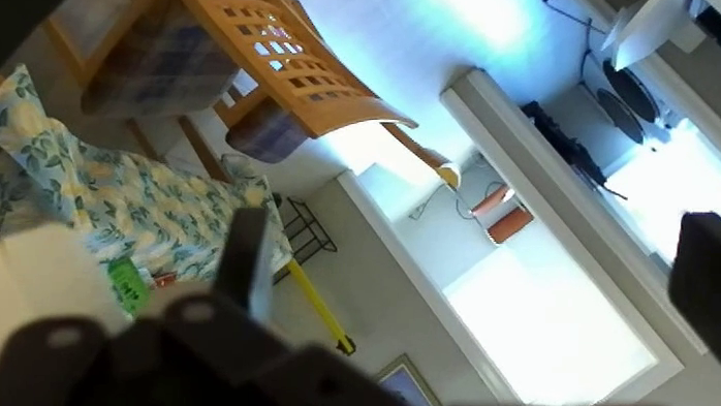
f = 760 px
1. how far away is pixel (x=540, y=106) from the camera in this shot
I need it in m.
About 6.42 meters
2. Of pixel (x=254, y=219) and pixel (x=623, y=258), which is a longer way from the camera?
Pixel (x=623, y=258)
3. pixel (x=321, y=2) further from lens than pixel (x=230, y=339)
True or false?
True
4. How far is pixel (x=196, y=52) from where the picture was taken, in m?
About 2.00 meters
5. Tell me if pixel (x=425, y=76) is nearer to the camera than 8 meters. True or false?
True
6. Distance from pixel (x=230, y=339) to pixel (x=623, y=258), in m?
About 5.01 meters
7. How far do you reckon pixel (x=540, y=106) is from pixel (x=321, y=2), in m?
About 3.65 meters
